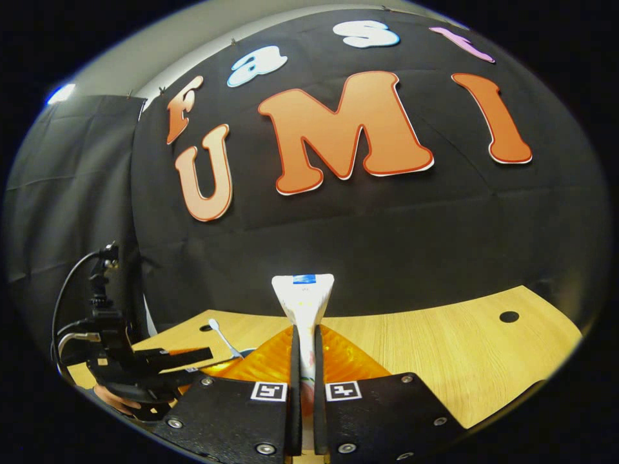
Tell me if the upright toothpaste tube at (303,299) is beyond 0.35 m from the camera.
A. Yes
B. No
B.
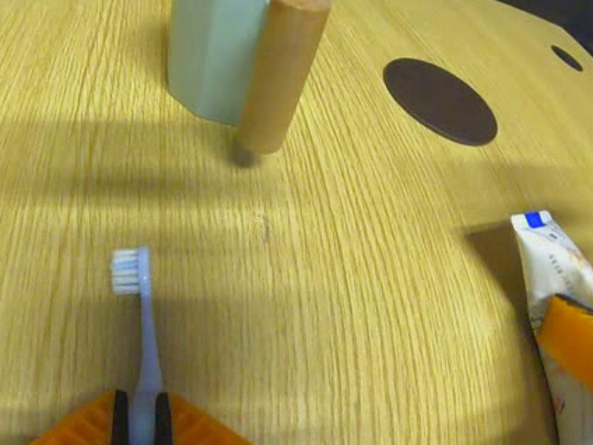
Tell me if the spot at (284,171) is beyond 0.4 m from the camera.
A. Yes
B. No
B.
